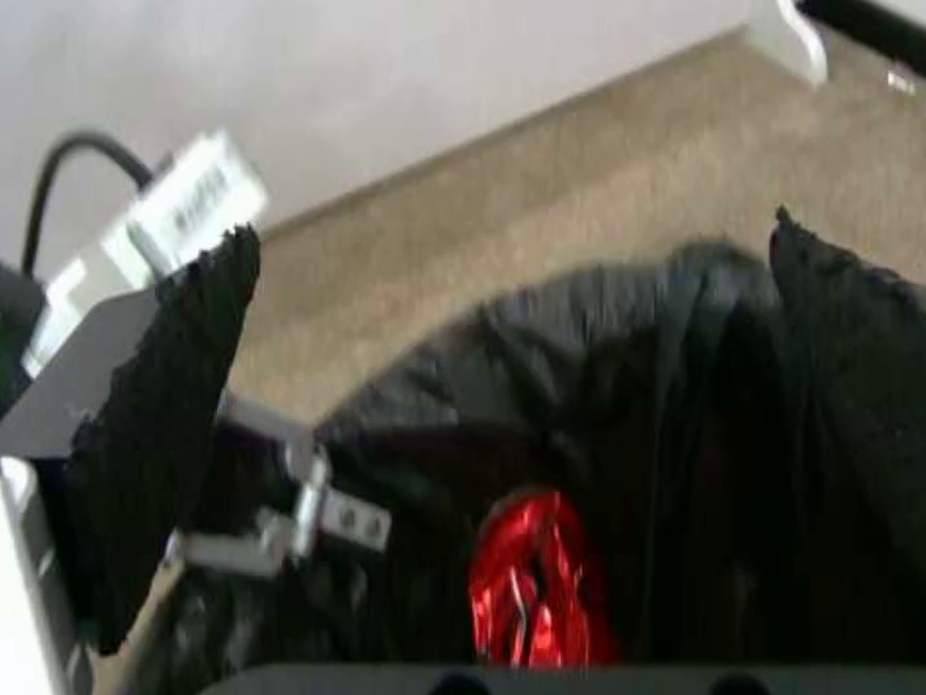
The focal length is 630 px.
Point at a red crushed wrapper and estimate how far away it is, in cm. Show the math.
Pixel: (533, 578)
Endpoints: (468, 586), (600, 575)
Span in the image = sqrt((600 - 468)^2 + (586 - 575)^2) = 132 px
True span ≈ 5.1 cm
Distance from the camera = focal length * true span / span in the image = 630 * 5.1 / 132 = 24.3 cm
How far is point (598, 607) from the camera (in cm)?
23.8
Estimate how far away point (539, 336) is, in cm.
22.7
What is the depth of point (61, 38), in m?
0.60
